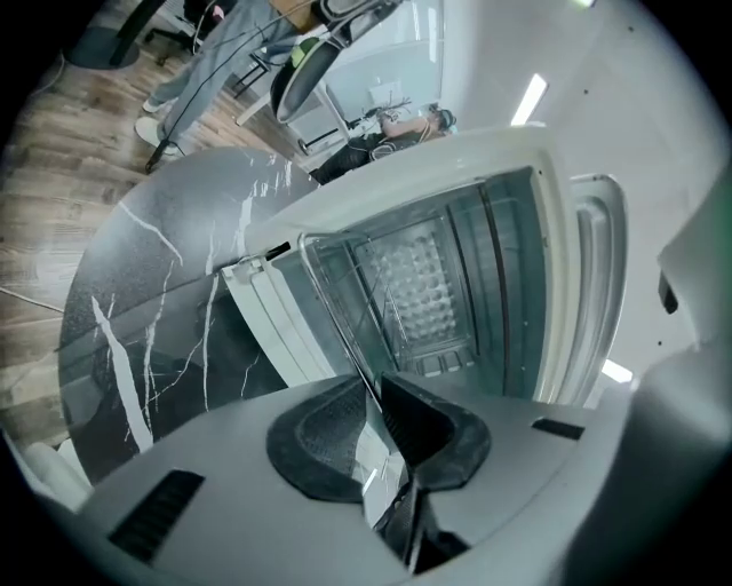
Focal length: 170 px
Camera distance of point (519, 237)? 0.121 m
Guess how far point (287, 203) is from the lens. 0.229 m
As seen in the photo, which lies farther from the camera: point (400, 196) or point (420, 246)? Point (420, 246)
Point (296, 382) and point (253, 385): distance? 0.034 m
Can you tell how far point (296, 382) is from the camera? 0.124 m
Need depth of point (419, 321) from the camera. 0.383 m
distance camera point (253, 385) 0.107 m
